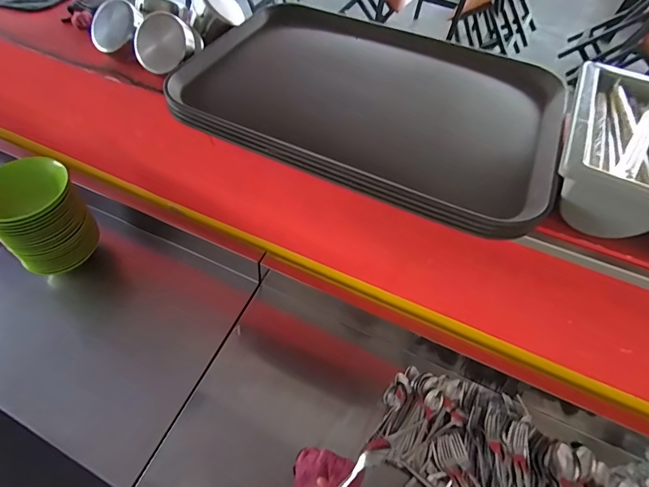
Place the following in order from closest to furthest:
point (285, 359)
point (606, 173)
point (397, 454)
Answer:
point (606, 173), point (397, 454), point (285, 359)

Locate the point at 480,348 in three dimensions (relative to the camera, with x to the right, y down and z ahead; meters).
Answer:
(0.320, 0.221, 0.818)

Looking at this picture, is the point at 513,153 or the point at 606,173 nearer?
the point at 606,173

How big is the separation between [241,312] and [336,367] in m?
0.26

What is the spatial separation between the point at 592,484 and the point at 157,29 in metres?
1.09

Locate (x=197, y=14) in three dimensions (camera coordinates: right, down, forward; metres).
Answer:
(-0.240, -0.432, 0.674)

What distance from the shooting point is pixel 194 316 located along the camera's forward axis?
0.79 metres

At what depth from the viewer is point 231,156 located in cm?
72.4

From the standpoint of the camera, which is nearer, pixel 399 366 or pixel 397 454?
pixel 397 454

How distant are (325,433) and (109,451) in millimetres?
422

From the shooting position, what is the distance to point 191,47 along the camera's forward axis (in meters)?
0.61

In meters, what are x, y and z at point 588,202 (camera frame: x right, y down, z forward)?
(0.308, -0.048, 0.476)

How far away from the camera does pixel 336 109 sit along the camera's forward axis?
0.83m

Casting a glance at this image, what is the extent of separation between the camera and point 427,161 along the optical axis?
900mm

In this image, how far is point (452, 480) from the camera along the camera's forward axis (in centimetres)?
69.5

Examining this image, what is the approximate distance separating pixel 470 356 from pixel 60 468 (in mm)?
861

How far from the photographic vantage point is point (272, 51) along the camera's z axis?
691 mm

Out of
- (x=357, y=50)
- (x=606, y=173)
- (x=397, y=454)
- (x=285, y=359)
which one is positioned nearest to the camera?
(x=606, y=173)

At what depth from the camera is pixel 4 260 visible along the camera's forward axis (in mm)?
879

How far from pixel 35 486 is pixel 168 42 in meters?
0.84

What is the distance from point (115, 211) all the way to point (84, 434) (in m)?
0.57

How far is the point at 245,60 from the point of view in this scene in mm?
673
